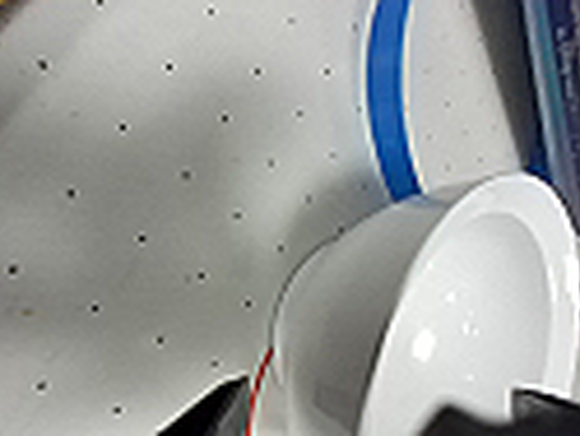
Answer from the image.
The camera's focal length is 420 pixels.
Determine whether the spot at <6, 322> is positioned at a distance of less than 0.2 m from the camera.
yes
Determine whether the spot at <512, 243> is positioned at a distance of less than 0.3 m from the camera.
yes
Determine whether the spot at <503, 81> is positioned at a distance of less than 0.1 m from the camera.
no
